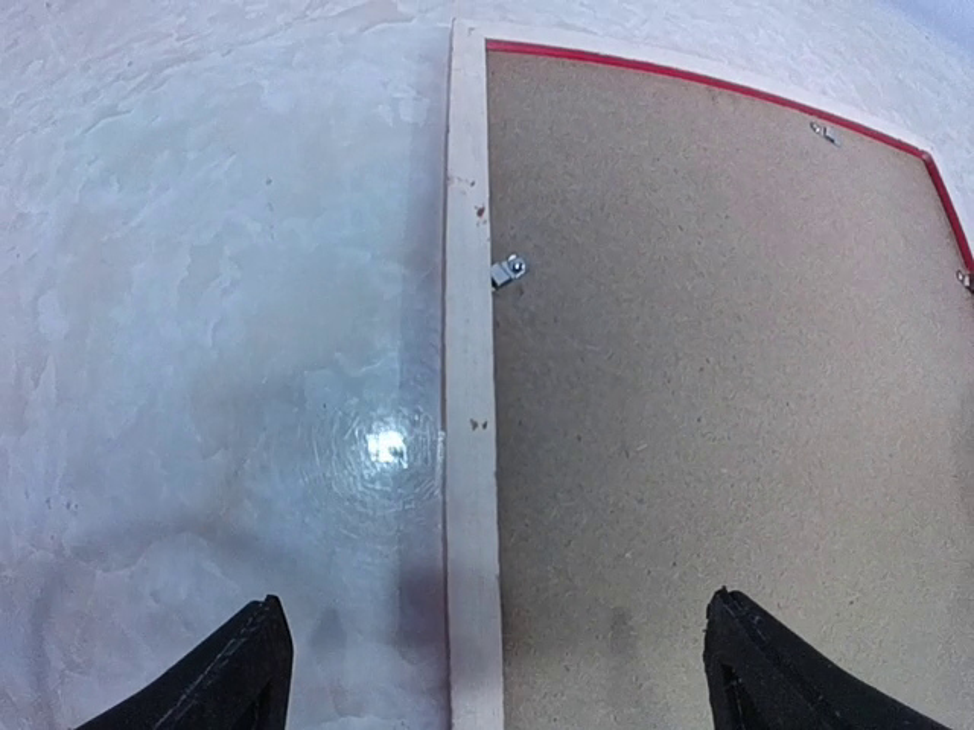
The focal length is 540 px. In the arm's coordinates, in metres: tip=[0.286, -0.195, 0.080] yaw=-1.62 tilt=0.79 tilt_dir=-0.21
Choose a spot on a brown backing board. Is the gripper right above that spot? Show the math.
Brown backing board: at (735, 384)
Going straight down, the gripper lands at: (462, 599)
Gap right in the image ≈ 0.104 m
Gap up in the image ≈ 0.070 m
Image right, in the arm's axes = (cos(yaw), sin(yaw)) = (cos(-1.62), sin(-1.62)) = (-0.049, -0.999)
Image up, in the arm's axes = (-sin(yaw), cos(yaw)) = (0.999, -0.049)
Move = gap right × image right + gap up × image up = 0.104 × (-0.049, -0.999) + 0.070 × (0.999, -0.049) = (0.065, -0.107) m
Target = tip + move = (0.286, -0.195) + (0.065, -0.107) = (0.351, -0.302) m
Length of the move = √(0.065² + (-0.107)²) = 0.125 m
Lined up (within 0.02 m)? 0.125 ≥ 0.02, so no
